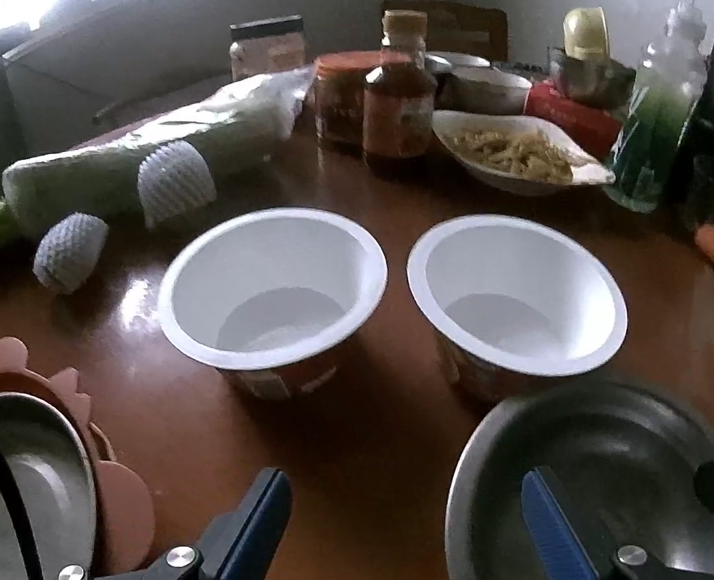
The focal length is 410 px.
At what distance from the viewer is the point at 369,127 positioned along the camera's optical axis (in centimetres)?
34.5

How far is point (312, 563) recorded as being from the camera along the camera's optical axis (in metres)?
0.141

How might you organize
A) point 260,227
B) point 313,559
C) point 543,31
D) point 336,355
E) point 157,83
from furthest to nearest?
point 157,83
point 543,31
point 260,227
point 336,355
point 313,559

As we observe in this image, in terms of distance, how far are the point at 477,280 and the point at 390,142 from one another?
0.559 ft

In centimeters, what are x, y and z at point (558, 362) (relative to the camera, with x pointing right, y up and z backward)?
(8.0, -2.7, -14.7)

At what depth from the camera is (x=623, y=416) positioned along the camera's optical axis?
151 mm

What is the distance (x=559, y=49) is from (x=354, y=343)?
1.406ft

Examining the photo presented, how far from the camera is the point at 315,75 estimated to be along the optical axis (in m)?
0.353

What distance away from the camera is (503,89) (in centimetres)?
45.1

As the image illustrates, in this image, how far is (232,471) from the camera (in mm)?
172

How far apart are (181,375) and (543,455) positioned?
0.629 ft

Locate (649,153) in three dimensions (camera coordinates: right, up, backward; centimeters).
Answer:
(26.9, 14.8, -30.6)

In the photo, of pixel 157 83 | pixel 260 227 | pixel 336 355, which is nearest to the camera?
pixel 336 355

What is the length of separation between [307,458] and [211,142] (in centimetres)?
26.9

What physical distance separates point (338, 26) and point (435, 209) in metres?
1.138

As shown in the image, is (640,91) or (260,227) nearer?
(260,227)

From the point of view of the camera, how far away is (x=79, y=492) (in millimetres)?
133

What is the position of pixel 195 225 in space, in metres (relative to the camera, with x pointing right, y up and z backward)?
(-0.135, 0.058, -0.323)

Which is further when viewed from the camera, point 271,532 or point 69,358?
point 69,358

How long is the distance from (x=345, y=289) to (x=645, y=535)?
0.202 m

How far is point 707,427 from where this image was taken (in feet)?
0.425

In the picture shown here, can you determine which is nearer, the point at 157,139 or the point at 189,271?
the point at 189,271

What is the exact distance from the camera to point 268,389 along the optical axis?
183 millimetres
